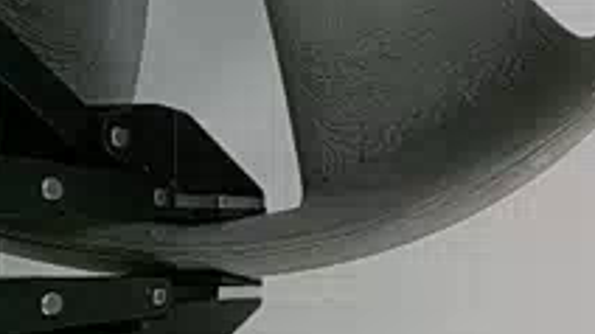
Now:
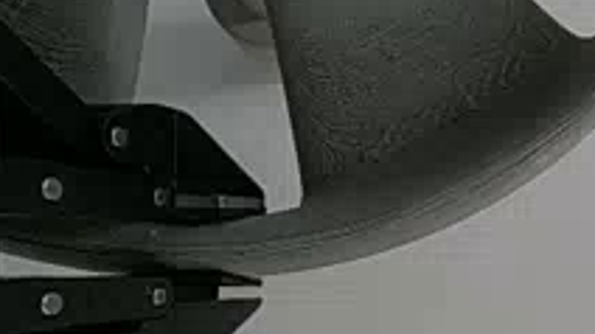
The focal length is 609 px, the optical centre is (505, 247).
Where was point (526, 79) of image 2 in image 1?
moved
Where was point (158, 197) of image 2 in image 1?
on the gripper
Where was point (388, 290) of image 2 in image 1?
hidden
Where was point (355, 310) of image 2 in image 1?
hidden
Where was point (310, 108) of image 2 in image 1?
on the gripper
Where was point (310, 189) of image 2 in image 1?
on the gripper
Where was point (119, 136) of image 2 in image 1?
on the gripper
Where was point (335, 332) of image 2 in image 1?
hidden
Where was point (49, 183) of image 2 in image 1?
on the gripper
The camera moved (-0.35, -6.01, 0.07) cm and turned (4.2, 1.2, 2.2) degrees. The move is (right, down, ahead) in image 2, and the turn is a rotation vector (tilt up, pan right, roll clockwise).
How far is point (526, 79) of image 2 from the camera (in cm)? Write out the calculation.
In image 1: it moved, so can't triangulate
Depth ~ 16.2 cm
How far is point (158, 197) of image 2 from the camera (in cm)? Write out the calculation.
In image 1: it moves with the camera, so can't triangulate
Depth ~ 12.5 cm
